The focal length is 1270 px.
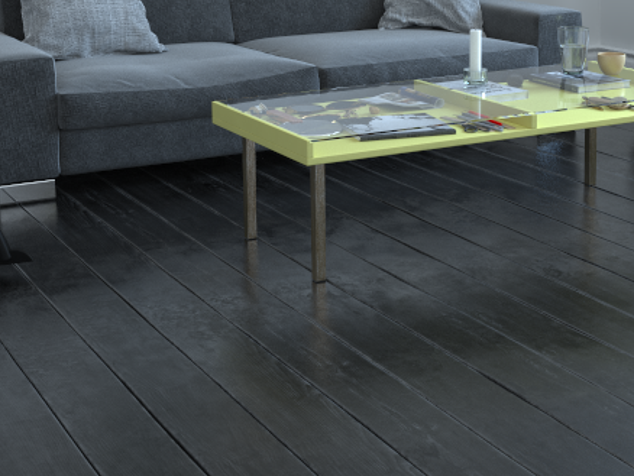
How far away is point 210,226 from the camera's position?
3887 millimetres

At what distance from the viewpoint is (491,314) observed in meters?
3.16

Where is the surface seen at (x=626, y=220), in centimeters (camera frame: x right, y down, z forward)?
(93, -6, 392)

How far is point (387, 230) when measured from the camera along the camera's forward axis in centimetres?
383

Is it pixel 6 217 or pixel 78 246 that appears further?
pixel 6 217

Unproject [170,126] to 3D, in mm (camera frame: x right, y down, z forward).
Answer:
(-497, -374, 4295)

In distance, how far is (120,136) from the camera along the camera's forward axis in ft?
13.9

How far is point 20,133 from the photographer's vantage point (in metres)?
4.06

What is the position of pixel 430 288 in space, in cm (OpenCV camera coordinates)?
(29, 12, 334)

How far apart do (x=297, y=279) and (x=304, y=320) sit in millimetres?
295

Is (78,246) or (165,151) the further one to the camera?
(165,151)

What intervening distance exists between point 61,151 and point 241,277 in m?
1.02

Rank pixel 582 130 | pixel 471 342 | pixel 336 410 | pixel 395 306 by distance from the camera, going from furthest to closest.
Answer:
1. pixel 582 130
2. pixel 395 306
3. pixel 471 342
4. pixel 336 410

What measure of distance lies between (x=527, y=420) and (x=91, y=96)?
6.73 feet

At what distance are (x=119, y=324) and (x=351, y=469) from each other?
898 millimetres

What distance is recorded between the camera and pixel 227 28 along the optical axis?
5.08 metres

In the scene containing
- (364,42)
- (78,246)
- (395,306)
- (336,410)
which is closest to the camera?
(336,410)

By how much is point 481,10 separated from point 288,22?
80cm

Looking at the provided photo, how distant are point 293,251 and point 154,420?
3.64ft

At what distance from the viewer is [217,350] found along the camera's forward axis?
2.95 m

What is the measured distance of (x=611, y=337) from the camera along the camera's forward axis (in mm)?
3023

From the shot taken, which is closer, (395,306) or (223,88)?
(395,306)

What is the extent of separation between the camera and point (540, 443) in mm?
2516
